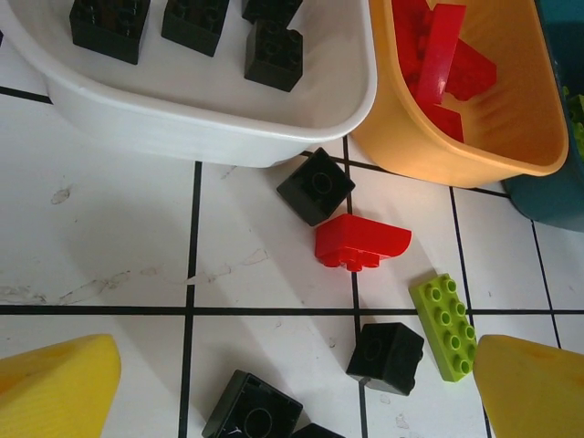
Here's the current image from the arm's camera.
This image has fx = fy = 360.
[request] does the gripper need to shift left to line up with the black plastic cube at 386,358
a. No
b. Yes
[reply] a. No
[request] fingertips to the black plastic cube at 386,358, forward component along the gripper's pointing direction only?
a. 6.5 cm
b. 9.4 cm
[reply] a. 6.5 cm
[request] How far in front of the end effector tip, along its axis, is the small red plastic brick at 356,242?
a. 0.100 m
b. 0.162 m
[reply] a. 0.100 m
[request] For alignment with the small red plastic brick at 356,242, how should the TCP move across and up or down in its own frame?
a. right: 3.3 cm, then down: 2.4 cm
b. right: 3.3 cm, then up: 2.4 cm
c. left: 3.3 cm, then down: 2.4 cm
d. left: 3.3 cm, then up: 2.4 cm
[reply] a. right: 3.3 cm, then down: 2.4 cm
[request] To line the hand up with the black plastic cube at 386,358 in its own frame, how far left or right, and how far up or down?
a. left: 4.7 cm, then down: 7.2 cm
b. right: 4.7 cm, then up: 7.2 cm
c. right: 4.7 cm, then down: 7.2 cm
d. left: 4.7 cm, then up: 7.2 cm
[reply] c. right: 4.7 cm, then down: 7.2 cm
